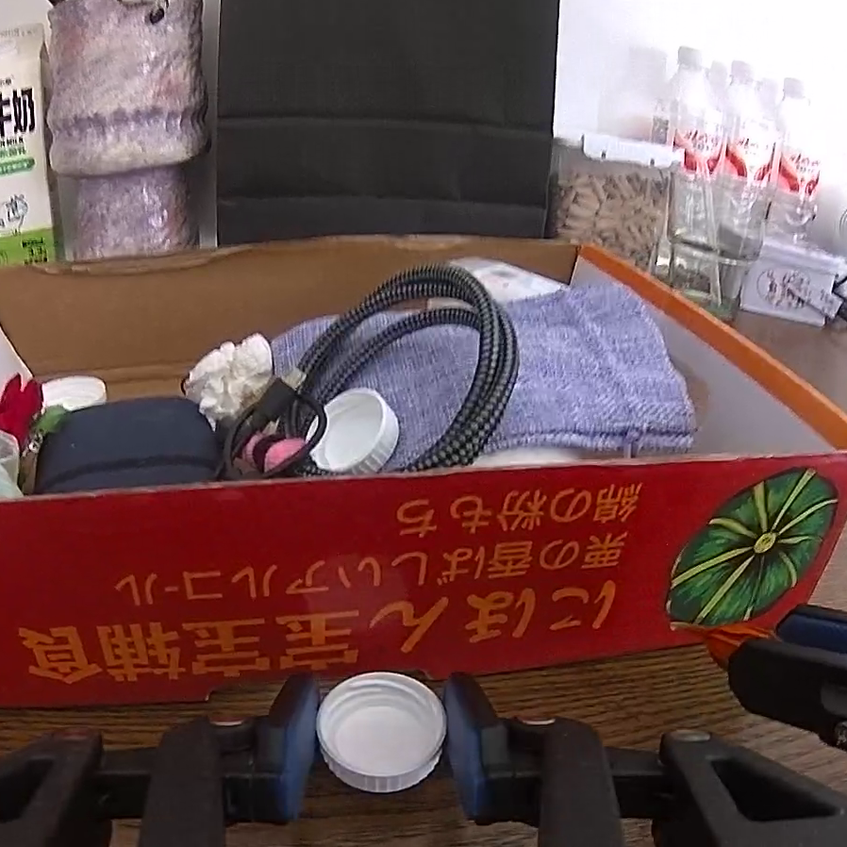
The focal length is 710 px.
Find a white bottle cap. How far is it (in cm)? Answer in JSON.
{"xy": [381, 735], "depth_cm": 12.9}
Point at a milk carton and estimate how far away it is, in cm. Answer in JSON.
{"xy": [6, 150], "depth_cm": 46.0}
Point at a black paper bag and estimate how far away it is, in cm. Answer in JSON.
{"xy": [386, 65], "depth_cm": 44.5}
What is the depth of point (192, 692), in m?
0.17
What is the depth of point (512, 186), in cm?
49.2
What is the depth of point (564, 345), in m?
0.23
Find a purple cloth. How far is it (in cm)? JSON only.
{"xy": [579, 376], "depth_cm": 21.9}
